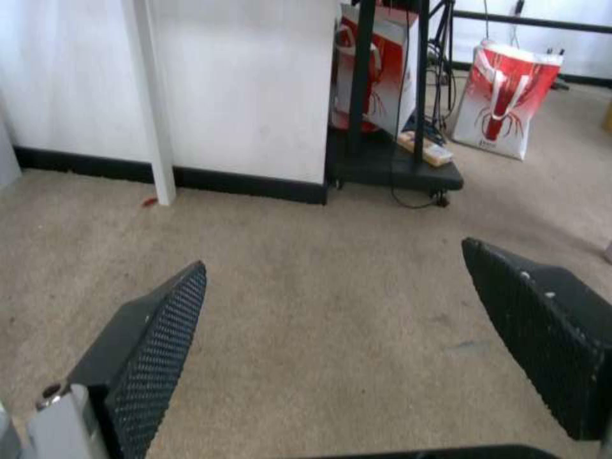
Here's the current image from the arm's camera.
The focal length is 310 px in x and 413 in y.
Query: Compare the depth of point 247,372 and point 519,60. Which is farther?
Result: I think point 519,60.
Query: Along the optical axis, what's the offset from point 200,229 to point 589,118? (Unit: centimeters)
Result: It's 105.6 cm farther away.
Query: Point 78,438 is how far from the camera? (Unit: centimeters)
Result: It's about 6.0 cm away.
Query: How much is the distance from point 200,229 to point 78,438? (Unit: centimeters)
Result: 73.7 cm or so.
